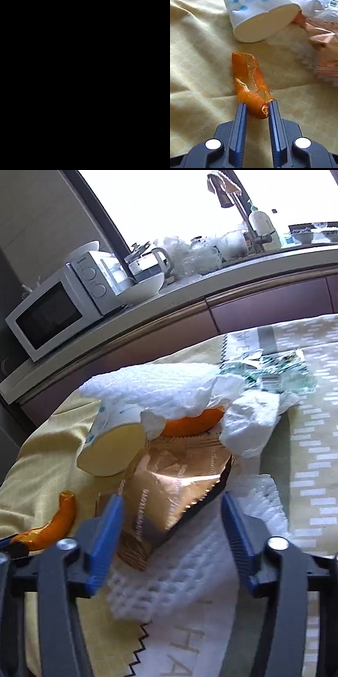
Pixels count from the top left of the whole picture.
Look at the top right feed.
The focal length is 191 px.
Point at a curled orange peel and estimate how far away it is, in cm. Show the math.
Position in the image: (250, 80)
Edge pixels: (235, 91), (264, 78)
Apparent size = sqrt((264 - 235)^2 + (91 - 78)^2) = 32 px
True size ≈ 2.7 cm
Depth = focal length * true size / apparent size = 191 * 2.7 / 32 = 16.1 cm
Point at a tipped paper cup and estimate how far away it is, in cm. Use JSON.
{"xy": [257, 7], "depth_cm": 20.3}
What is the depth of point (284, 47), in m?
0.23
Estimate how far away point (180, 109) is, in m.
0.13
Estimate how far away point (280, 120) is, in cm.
9.7
